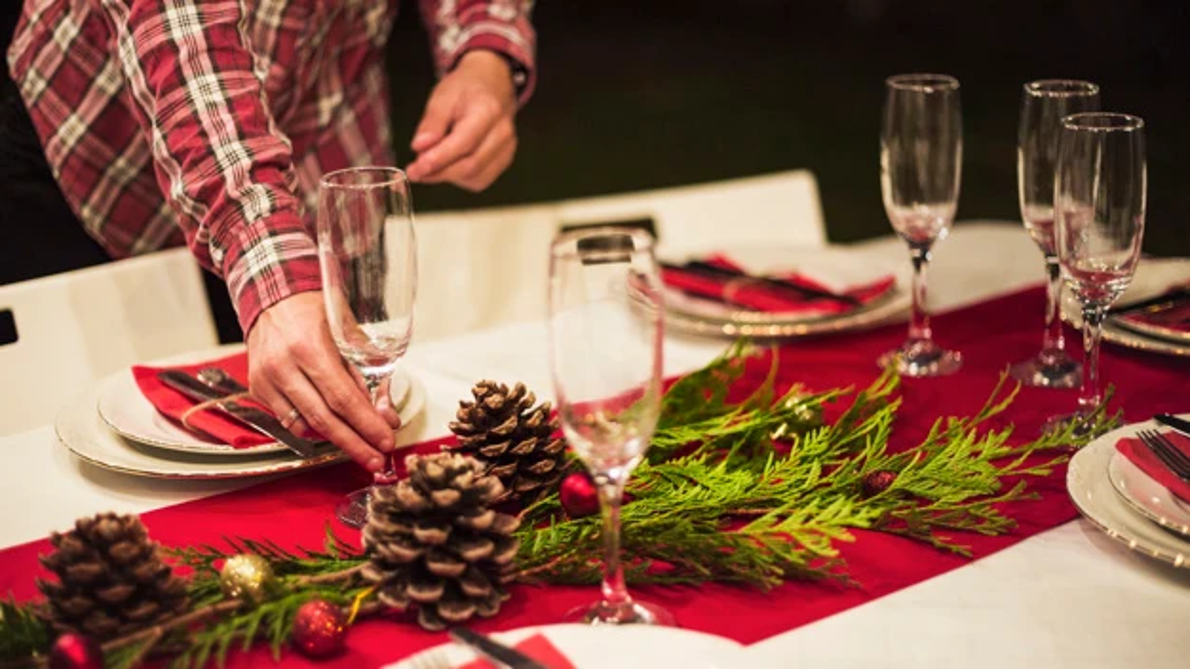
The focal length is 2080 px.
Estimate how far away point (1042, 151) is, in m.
1.526
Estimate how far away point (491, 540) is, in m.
1.193
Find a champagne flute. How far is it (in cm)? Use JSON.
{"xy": [607, 381], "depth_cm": 112.8}
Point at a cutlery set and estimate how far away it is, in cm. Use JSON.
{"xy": [232, 407], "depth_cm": 143.5}
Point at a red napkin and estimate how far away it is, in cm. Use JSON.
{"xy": [768, 293], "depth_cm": 174.6}
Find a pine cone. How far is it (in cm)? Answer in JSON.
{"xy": [440, 540], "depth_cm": 117.4}
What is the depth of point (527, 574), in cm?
124.1
